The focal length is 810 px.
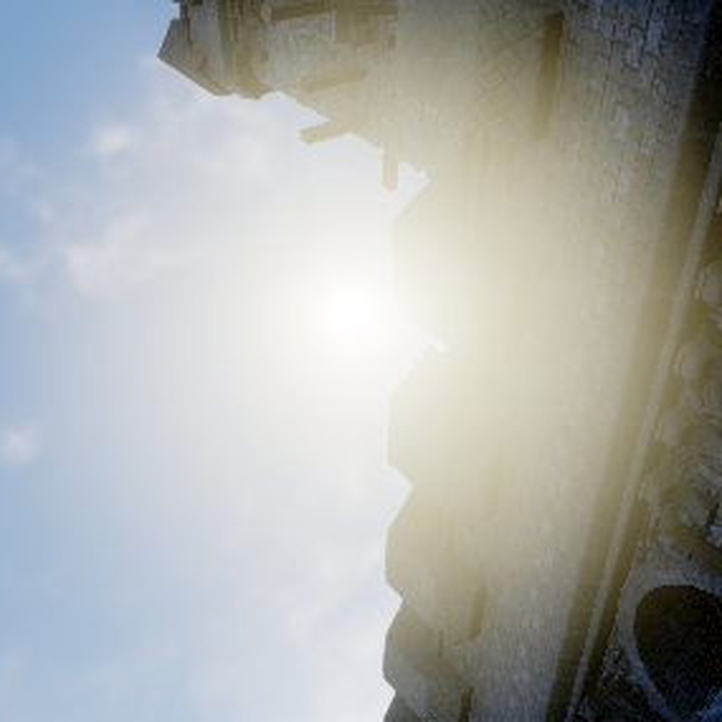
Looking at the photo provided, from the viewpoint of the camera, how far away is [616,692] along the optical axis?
12.1 m

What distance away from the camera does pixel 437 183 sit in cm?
1053

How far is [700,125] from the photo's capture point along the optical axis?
21.3ft

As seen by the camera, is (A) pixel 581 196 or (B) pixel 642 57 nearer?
(B) pixel 642 57

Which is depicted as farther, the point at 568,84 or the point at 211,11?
the point at 211,11

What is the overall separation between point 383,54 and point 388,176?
366 centimetres

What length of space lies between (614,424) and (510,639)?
5.60m

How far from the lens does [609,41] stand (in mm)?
6831

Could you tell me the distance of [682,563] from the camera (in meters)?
9.87

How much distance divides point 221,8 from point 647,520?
16976mm

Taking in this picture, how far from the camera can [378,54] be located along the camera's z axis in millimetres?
17441

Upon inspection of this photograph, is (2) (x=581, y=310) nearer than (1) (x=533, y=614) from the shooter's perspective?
Yes

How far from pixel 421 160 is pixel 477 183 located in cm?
920

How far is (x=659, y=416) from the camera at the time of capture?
28.4ft

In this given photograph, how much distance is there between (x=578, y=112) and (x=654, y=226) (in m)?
1.36

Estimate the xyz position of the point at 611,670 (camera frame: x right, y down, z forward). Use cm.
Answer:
(379, 455, 1230)

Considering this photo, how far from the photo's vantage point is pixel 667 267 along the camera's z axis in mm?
7529

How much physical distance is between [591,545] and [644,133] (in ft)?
18.7

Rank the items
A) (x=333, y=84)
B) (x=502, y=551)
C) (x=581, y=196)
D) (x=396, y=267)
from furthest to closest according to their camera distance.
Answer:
(x=333, y=84)
(x=502, y=551)
(x=396, y=267)
(x=581, y=196)

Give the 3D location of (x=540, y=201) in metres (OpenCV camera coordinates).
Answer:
(1.94, -1.73, 8.47)

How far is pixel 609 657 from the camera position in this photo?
1220 cm

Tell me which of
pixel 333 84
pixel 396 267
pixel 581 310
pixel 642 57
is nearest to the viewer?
pixel 642 57

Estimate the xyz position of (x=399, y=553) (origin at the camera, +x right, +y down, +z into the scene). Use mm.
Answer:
(735, 3038, 13872)
